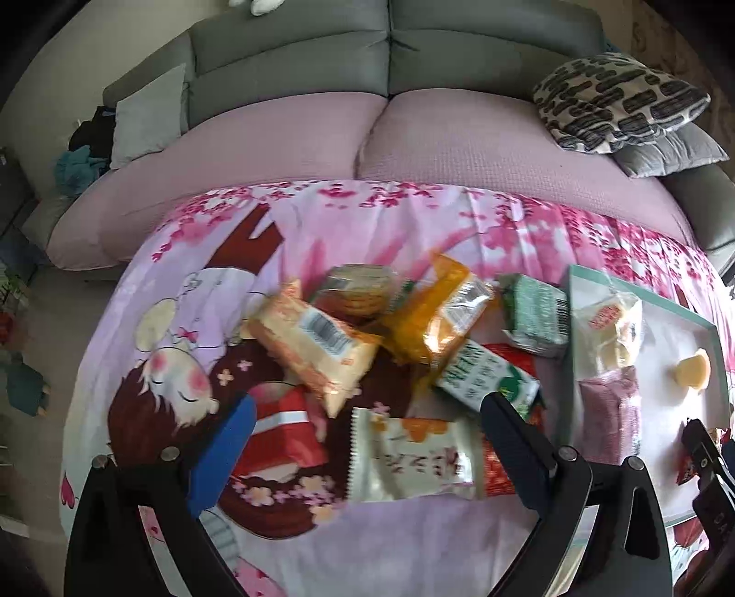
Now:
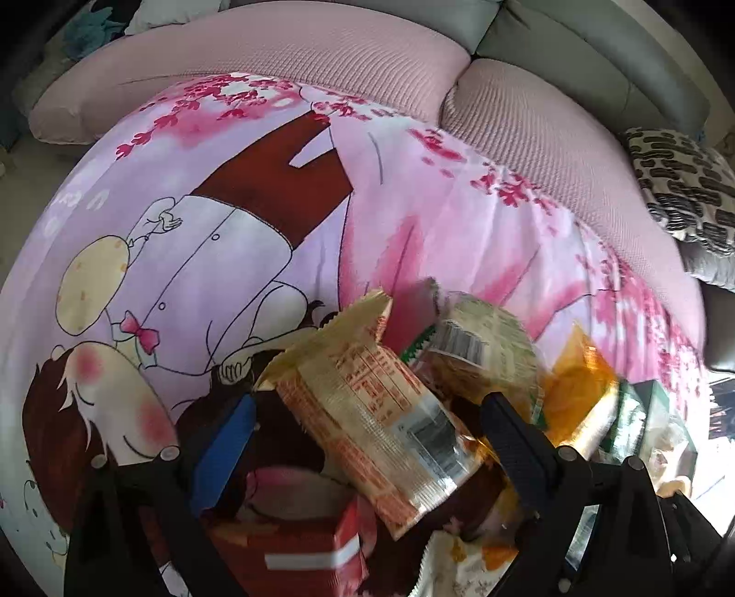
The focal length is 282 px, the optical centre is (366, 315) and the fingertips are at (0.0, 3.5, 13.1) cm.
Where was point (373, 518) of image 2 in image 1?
[316, 402]
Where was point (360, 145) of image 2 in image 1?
[287, 213]
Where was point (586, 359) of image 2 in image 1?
[449, 273]
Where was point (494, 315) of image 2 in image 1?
[364, 268]
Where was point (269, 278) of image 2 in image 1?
[246, 292]
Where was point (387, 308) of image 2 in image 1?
[297, 283]
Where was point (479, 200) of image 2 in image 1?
[366, 213]
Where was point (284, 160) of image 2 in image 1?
[246, 237]
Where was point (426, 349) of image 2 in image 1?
[318, 293]
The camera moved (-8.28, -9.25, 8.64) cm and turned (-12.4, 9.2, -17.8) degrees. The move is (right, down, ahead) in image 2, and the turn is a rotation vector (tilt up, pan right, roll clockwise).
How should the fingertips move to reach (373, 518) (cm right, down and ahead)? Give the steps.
Match in image 1: (316, 402)
Lens distortion: too large to triangulate
Estimated depth ≈ 11.1 cm
Right of the camera ≈ 0.3 cm
Down from the camera ≈ 9.8 cm
From the fingertips = (right, down, depth) - fingertips = (0.3, 9.8, 11.1) - (0.0, 3.5, 13.1) = (0.3, 6.3, -2.0) cm
Between the fingers? no
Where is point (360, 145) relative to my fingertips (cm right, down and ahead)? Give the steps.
Match in image 1: (287, 213)
Lens distortion: too large to triangulate
Estimated depth ≈ 17.1 cm
Right of the camera ≈ -0.4 cm
Down from the camera ≈ -11.8 cm
From the fingertips = (right, down, depth) - fingertips = (-0.4, -11.8, 17.1) - (0.0, 3.5, 13.1) = (-0.4, -15.3, 4.0) cm
Between the fingers? no
